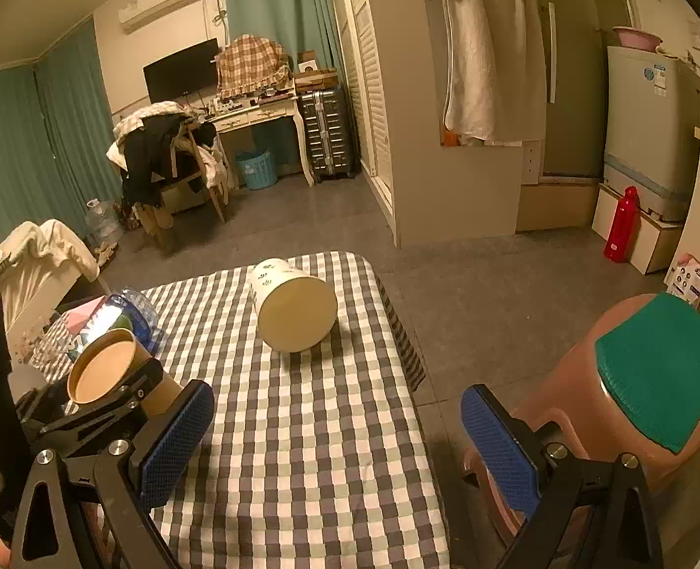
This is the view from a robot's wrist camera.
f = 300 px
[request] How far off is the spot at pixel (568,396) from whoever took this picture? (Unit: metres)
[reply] Estimated at 0.281 metres.
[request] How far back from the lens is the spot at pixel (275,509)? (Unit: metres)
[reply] Roughly 0.153 metres.
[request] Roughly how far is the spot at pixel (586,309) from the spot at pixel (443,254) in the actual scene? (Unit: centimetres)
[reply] Estimated: 65.8 centimetres.
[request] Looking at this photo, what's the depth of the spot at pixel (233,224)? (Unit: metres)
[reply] Depth: 1.866 metres.
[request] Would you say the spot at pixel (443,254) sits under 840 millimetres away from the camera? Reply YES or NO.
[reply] NO
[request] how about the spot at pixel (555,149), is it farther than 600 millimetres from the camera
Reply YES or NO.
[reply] YES
